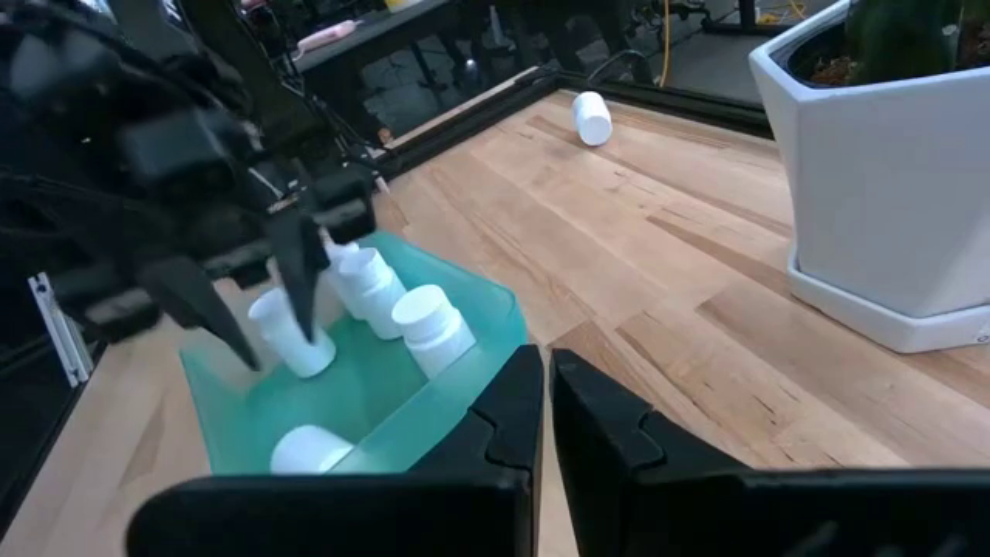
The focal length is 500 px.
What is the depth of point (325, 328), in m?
0.468
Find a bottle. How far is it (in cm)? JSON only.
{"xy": [438, 334], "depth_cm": 30.2}
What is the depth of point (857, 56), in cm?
21.5
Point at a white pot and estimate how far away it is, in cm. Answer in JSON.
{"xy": [882, 141], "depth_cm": 19.0}
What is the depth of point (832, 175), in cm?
21.5
